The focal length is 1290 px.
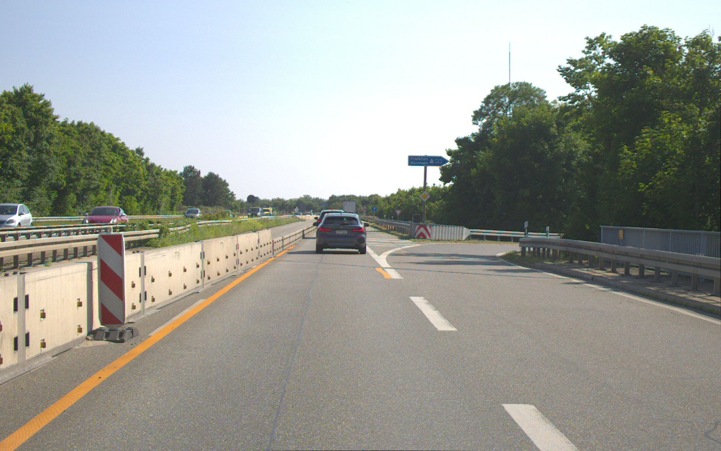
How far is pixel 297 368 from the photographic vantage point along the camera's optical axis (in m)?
12.0

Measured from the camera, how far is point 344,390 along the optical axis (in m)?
10.7

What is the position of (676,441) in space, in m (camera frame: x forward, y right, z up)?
(8.44, 2.09, -1.43)

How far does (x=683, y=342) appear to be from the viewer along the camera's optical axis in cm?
1472

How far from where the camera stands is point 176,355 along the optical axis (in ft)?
42.7

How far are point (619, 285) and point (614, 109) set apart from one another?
772 inches

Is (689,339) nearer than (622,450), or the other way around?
(622,450)

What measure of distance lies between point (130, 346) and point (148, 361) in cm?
169

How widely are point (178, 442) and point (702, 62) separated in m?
29.7

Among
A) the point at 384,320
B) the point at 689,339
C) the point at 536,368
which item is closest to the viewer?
the point at 536,368

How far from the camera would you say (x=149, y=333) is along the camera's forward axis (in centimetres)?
1520

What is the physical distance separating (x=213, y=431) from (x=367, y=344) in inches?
223

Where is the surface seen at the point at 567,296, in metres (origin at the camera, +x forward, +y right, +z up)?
(22.19, 3.61, -1.30)

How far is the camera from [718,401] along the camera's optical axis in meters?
10.3

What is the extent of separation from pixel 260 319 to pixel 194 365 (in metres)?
5.03

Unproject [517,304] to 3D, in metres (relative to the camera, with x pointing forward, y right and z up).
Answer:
(20.25, 2.51, -1.30)

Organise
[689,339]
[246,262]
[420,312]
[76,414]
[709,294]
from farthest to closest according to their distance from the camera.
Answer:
[246,262], [709,294], [420,312], [689,339], [76,414]

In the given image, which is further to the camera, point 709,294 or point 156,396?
point 709,294

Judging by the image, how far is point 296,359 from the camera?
1274 cm

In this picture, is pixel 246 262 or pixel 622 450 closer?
pixel 622 450

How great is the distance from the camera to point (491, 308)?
1949 cm

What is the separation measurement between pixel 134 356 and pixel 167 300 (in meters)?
5.01

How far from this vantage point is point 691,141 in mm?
39721
